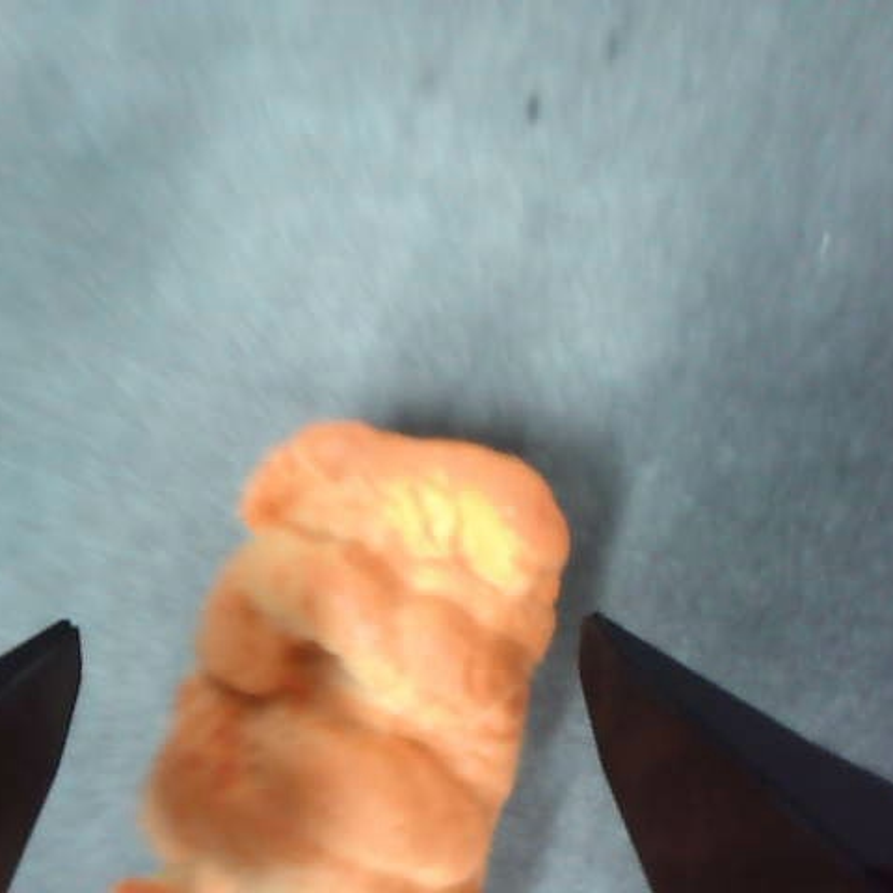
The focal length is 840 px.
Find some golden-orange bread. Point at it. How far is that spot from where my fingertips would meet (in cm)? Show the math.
Where the fingertips would meet: at (335, 645), depth ≈ 12.3 cm
Golden-orange bread: at (341, 748), depth ≈ 12.0 cm
Ahead = object depth − fingertip depth = 12.0 − 12.3 = -0.3 cm
Right of the fingertips ≈ 0.1 cm
Down from the fingertips ≈ 1.4 cm
Straight-line distance = √(ahead² + right² + down²) = √((-0.3)² + 0.1² + 1.4²) = 1.4 cm
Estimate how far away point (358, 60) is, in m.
0.194
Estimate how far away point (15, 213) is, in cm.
20.5
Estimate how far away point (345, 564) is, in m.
0.129
